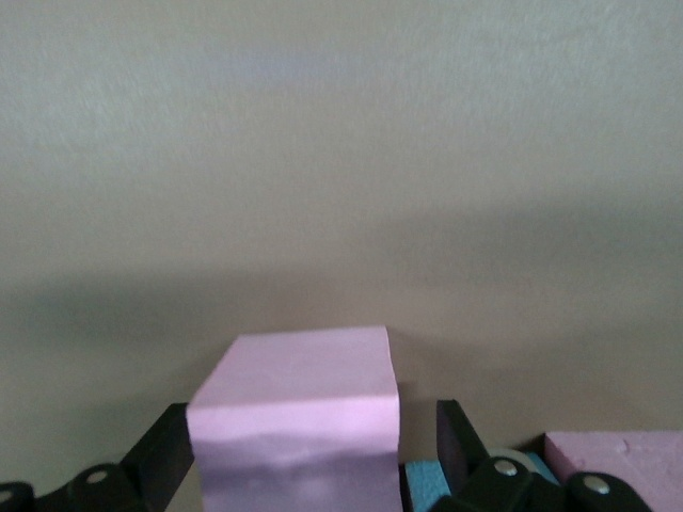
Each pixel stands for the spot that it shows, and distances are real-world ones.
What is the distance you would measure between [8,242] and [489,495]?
199mm

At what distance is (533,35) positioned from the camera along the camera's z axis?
151 mm

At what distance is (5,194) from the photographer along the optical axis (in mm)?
166

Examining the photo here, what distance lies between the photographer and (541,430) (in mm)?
182

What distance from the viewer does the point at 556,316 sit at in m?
0.172

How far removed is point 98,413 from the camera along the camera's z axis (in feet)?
0.606

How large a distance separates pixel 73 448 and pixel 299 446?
13.6 centimetres

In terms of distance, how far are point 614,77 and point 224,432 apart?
18.3cm

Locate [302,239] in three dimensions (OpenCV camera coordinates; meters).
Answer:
(-0.017, -0.007, 0.166)

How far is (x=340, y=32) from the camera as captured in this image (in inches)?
5.98

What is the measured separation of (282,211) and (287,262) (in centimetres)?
2.1

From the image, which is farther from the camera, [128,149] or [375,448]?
[128,149]

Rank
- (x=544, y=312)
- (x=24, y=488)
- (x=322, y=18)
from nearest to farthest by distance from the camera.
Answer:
(x=24, y=488) < (x=322, y=18) < (x=544, y=312)

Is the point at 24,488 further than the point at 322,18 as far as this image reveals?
No

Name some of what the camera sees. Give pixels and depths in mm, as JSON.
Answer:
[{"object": "pink block", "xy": [299, 395], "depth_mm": 121}, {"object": "light blue block", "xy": [422, 480], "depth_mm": 172}]

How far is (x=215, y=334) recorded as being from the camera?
0.576 feet

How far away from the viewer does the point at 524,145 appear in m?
0.158

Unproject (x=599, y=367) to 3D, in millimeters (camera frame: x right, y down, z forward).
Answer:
(109, 47, 175)
